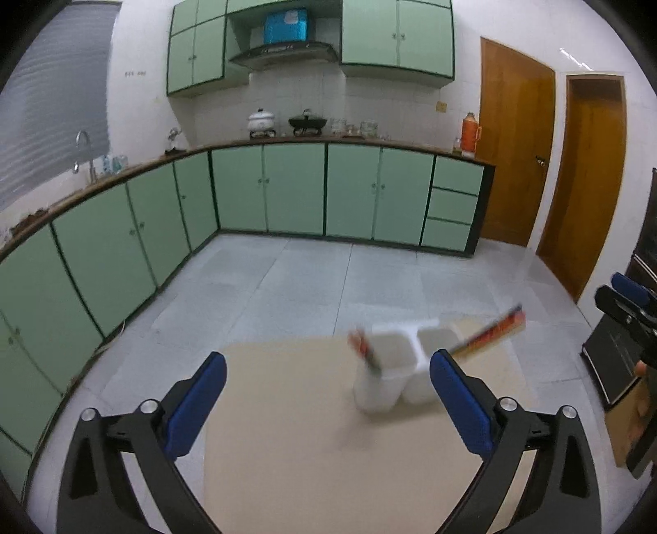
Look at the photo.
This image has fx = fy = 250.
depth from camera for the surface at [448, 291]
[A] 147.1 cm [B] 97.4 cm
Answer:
A
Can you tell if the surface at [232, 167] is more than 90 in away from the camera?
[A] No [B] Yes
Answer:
A
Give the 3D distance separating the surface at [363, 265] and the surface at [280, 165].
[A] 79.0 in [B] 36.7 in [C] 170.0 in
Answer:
B
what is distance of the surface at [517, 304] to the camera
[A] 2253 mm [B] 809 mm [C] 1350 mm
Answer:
C
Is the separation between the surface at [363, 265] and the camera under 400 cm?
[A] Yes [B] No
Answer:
A
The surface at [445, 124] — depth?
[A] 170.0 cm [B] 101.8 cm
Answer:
A
